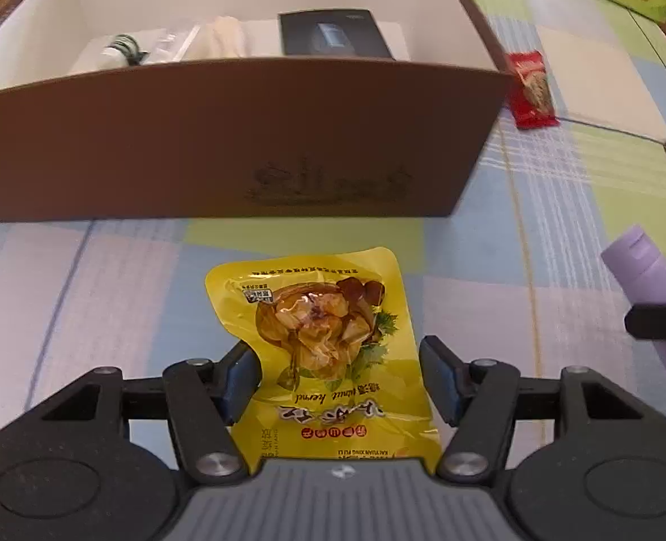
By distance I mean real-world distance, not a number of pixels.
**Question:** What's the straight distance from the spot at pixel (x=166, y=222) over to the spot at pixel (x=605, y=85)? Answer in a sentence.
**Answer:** The distance separating the spot at pixel (x=166, y=222) and the spot at pixel (x=605, y=85) is roughly 44.2 centimetres.

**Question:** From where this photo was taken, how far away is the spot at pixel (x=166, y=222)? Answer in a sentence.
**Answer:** The distance between the lens and the spot at pixel (x=166, y=222) is 25.1 centimetres.

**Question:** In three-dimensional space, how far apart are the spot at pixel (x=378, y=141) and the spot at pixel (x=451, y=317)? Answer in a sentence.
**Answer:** Going straight from the spot at pixel (x=378, y=141) to the spot at pixel (x=451, y=317) covers 10.5 centimetres.

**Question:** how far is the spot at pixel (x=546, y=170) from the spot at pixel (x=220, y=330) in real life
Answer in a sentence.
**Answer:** The distance of the spot at pixel (x=220, y=330) from the spot at pixel (x=546, y=170) is about 25.9 centimetres.

